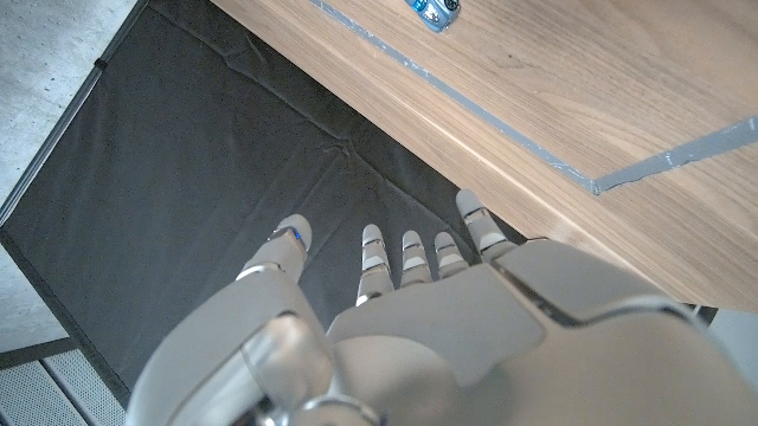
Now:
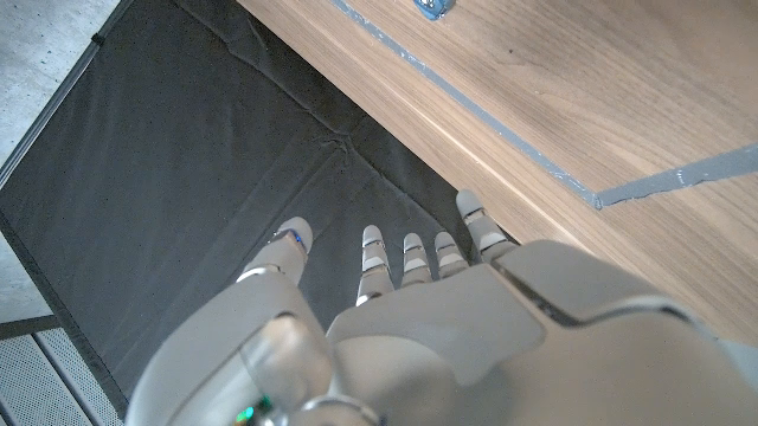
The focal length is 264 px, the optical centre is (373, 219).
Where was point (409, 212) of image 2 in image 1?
[412, 212]
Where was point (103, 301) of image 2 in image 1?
[118, 318]
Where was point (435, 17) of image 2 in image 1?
[439, 29]
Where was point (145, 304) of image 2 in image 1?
[160, 319]
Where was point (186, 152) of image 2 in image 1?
[193, 167]
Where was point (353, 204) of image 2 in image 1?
[359, 207]
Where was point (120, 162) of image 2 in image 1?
[128, 182]
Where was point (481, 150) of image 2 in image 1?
[483, 148]
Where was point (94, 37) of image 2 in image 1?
[96, 62]
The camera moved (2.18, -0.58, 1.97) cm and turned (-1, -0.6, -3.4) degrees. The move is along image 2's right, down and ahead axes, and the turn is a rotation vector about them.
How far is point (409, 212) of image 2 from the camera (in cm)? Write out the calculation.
Same point in image 1: (412, 212)
Lens distortion: small
Corrected for the turn = (412, 212) rotated by (1, 0.6, 3.4) degrees = (415, 210)
Disparity in x = 415 - 409 = 6 px, too small to triangulate
Depth ~ 59.9 cm
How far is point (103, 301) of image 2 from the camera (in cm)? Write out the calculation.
Same point in image 1: (118, 318)
Lens distortion: small, but non-square pixels can throw off triangulation
Depth ~ 66.0 cm
